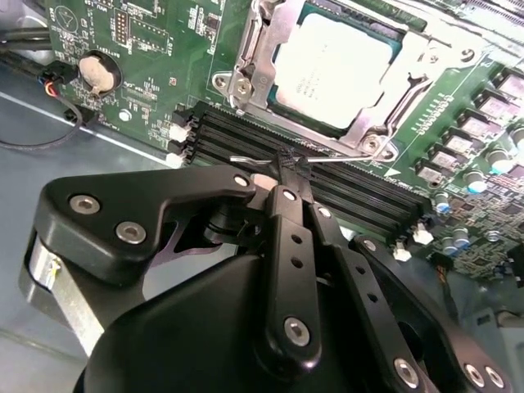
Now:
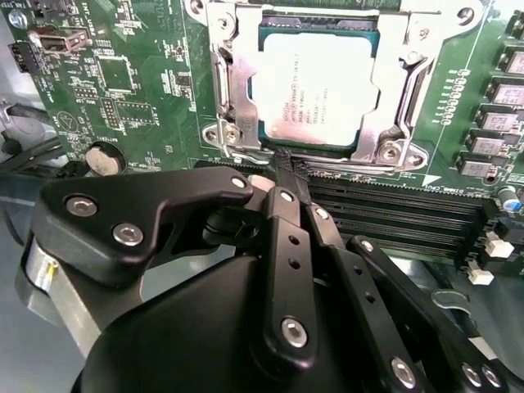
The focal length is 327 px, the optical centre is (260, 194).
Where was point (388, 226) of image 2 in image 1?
[346, 200]
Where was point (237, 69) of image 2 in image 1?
[270, 32]
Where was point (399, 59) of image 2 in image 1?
[408, 72]
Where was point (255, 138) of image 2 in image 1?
[263, 98]
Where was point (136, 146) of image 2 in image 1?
[138, 69]
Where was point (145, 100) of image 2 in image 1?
[164, 27]
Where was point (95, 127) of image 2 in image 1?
[98, 35]
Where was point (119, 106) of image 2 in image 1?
[134, 23]
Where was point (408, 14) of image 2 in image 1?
[429, 38]
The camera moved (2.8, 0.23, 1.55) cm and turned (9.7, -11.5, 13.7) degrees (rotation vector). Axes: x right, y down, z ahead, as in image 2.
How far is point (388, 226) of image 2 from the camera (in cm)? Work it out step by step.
In image 1: (346, 200)
Lens distortion: small
Corrected for the turn = (346, 200) rotated by (-9.7, 11.5, -13.7) degrees = (428, 227)
Disparity in x = 428 - 388 = 40 px
Pixels from centre = 428 - 260 = 168 px
Depth = (focal length * move right - pixels from centre * move ahead) / disparity = (327 * 2.8 - 168 * 1.55) / 40 = (915.6 - 260.4) / 40 = 655.2 / 40 = 16.4 cm
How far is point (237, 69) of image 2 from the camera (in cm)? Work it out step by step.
In image 1: (270, 32)
Lens distortion: small
Corrected for the turn = (270, 32) rotated by (-9.7, 11.5, -13.7) degrees = (303, 89)
Disparity in x = 303 - 237 = 66 px
Pixels from centre = 303 - 260 = 43 px
Depth = (focal length * move right - pixels from centre * move ahead) / disparity = (327 * 2.8 - 43 * 1.55) / 66 = (915.6 - 66.65) / 66 = 848.95 / 66 = 12.9 cm
